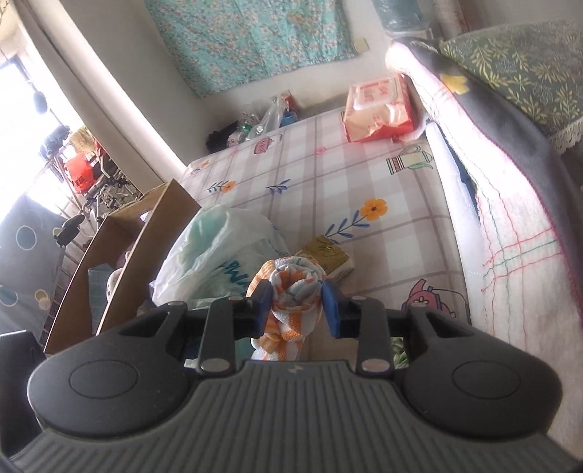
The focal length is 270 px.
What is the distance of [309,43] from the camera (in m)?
1.526

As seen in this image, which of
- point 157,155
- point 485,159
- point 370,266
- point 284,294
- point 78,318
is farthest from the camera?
point 157,155

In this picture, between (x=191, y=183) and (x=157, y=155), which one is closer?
(x=191, y=183)

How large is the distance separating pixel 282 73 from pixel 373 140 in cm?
158.5

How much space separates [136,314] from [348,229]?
30.8cm

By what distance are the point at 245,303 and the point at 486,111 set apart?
1.007 feet

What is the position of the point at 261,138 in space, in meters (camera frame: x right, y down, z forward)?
(-0.088, -0.209, 0.655)

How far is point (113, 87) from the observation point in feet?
4.137

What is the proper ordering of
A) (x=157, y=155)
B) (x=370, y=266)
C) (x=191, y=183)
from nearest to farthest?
(x=370, y=266) < (x=191, y=183) < (x=157, y=155)

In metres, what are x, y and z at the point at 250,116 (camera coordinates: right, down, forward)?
(-0.346, -0.788, 1.903)

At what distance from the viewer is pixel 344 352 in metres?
0.239

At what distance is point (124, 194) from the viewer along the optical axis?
1.902 m

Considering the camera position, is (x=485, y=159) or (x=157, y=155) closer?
(x=485, y=159)

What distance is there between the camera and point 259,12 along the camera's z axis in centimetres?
137.8

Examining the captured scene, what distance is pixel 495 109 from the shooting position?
0.745 feet

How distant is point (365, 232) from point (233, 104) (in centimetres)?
195.3

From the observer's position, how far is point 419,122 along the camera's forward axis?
376mm

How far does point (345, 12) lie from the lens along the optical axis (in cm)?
133.5

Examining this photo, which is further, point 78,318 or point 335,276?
point 78,318

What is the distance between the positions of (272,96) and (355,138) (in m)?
1.685

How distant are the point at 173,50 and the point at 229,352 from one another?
86.86 inches

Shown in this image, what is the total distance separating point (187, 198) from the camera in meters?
0.457

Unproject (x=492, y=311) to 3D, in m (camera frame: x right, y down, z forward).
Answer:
(0.149, 0.068, 0.161)
